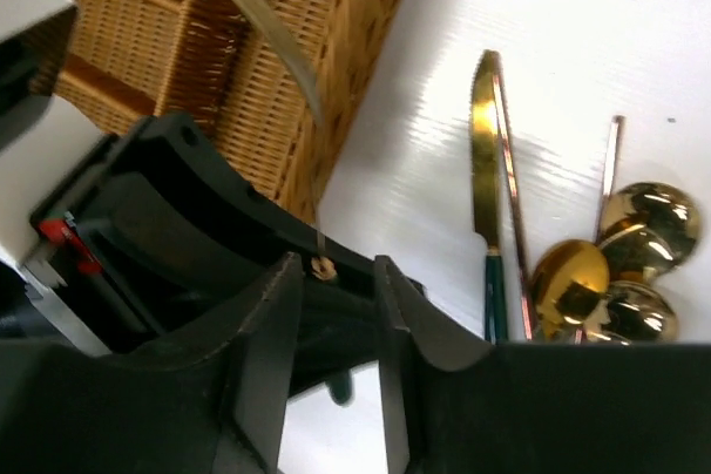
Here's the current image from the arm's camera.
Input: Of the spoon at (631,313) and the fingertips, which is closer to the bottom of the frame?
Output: The spoon at (631,313) is nearer the bottom of the frame than the fingertips.
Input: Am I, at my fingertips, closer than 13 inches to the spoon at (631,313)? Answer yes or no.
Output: Yes.
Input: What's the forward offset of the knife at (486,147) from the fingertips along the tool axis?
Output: Estimated 4.5 inches.
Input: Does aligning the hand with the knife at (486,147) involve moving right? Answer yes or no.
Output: Yes.
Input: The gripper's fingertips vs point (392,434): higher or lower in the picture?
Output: In the picture, the gripper's fingertips appear higher than point (392,434).
